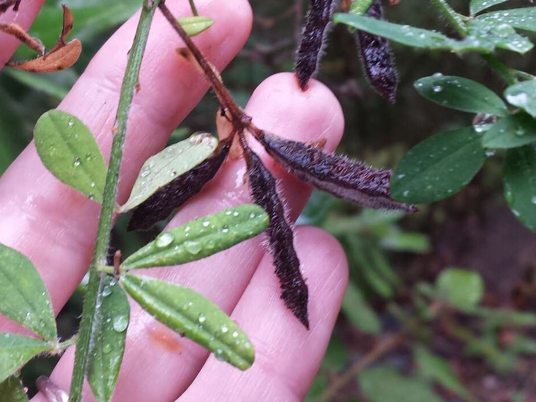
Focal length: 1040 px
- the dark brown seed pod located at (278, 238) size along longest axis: 3 cm
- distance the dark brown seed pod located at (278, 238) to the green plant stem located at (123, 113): 3 cm
